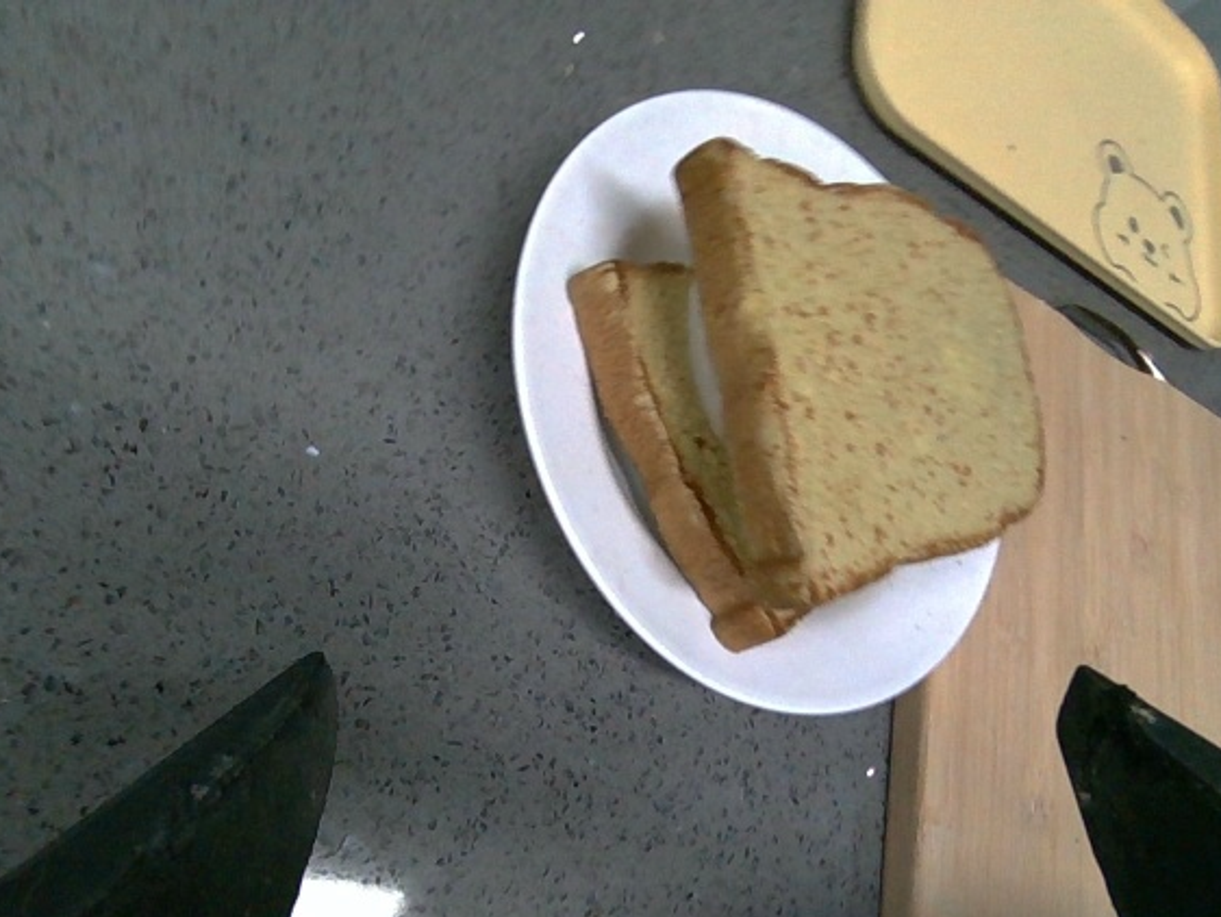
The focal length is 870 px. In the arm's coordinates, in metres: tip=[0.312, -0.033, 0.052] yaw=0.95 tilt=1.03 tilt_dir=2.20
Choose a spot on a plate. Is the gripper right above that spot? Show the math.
Plate: pixel (863, 646)
Going straight down, the gripper lands at: (383, 806)
Error right in the picture ~ 0.141 m
Error up in the picture ~ 0.057 m
Picture right, in the arm's axes = (cos(yaw), sin(yaw)) = (cos(0.95), sin(0.95)) = (0.582, 0.813)
Picture up, in the arm's axes = (-sin(yaw), cos(yaw)) = (-0.813, 0.582)
Move = error right * picture right + error up * picture up = 0.141 * (0.582, 0.813) + 0.057 * (-0.813, 0.582) = (0.036, 0.148) m
Target = tip + move = (0.312, -0.033) + (0.036, 0.148) = (0.348, 0.115) m
Length of the move = sqrt(0.036**2 + 0.148**2) = 0.152 m
Lined up (within 0.02 m)? 0.152 >= 0.02, so no
